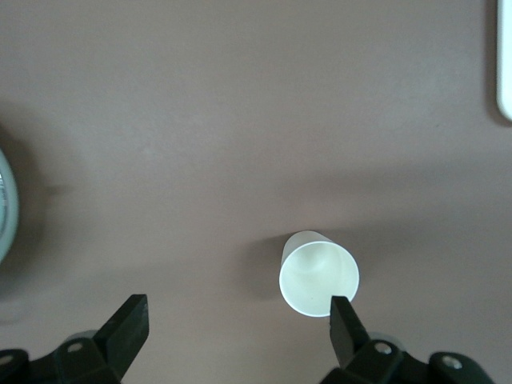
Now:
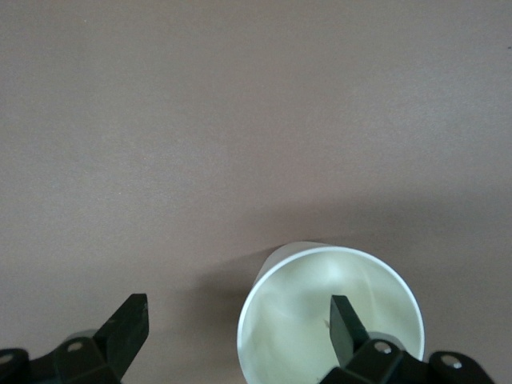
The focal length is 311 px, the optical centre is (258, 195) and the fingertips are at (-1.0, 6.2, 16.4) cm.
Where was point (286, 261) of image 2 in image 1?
[298, 248]
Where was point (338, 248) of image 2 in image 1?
[329, 242]
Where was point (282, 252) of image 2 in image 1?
[295, 241]
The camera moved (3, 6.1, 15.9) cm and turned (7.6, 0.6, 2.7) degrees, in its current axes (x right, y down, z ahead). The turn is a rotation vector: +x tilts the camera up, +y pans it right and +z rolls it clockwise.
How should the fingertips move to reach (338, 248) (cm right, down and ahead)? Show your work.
In image 1: (329, 242)
Lens distortion: small
With the camera's turn undone = (329, 242) rotated by (-7.6, -0.6, -2.7) degrees = (331, 282)
Shift in y = 282 - 248 = 34 px
Pixels from centre = 282 - 195 = 87 px
Depth = (focal length * move down - pixels from centre * move ahead) / shift = (311 * 6.1 - 87 * 15.9) / 34 = (1897.1 - 1383.3) / 34 = 513.8 / 34 = 15.1 cm
Right of the camera = (x - centre x) * depth / focal length = (338 - 258) * 15.1 / 311 = 3.9 cm
Down from the camera = (y - centre y) * depth / focal length = (248 - 195) * 15.1 / 311 = 2.6 cm
Offset = (right, down, depth) - fingertips = (3.9, 2.6, 15.1) - (-1.0, 6.2, 16.4) = (4.9, -3.6, -1.3) cm
Is that point where the fingertips would close? no
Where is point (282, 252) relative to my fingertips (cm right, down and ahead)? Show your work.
In image 1: (295, 241)
Lens distortion: small
With the camera's turn undone = (295, 241) rotated by (-7.6, -0.6, -2.7) degrees = (296, 282)
Shift in y = 282 - 252 = 30 px
Pixels from centre = 282 - 195 = 87 px
Depth = (focal length * move down - pixels from centre * move ahead) / shift = (311 * 6.1 - 87 * 15.9) / 30 = (1897.1 - 1383.3) / 30 = 513.8 / 30 = 17.1 cm
Right of the camera = (x - centre x) * depth / focal length = (282 - 258) * 17.1 / 311 = 1.3 cm
Down from the camera = (y - centre y) * depth / focal length = (252 - 195) * 17.1 / 311 = 3.1 cm
Offset = (right, down, depth) - fingertips = (1.3, 3.1, 17.1) - (-1.0, 6.2, 16.4) = (2.3, -3.1, 0.7) cm
Is that point where the fingertips would close? no
